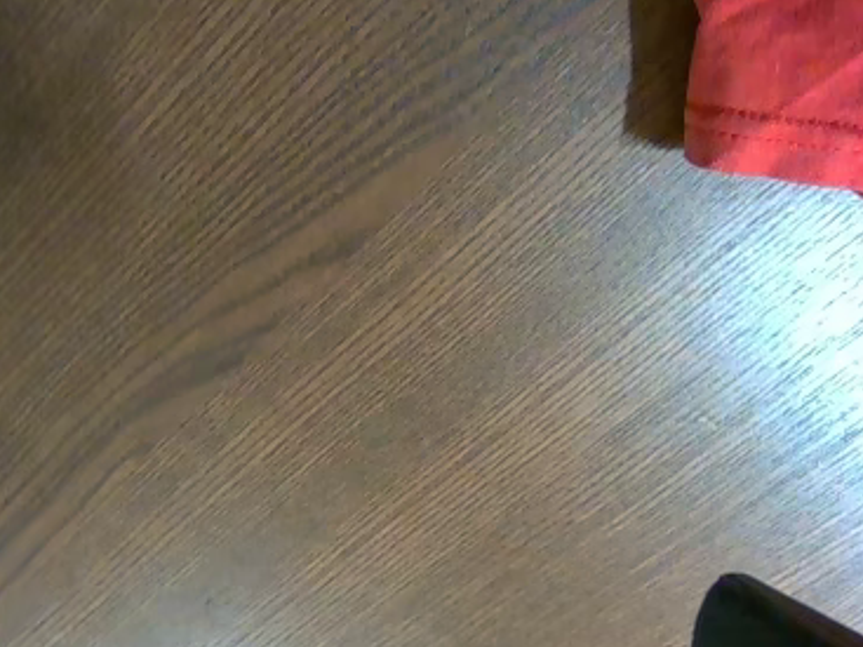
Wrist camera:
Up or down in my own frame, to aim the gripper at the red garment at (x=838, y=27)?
Up.
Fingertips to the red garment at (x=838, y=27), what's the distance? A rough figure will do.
0.18 metres.
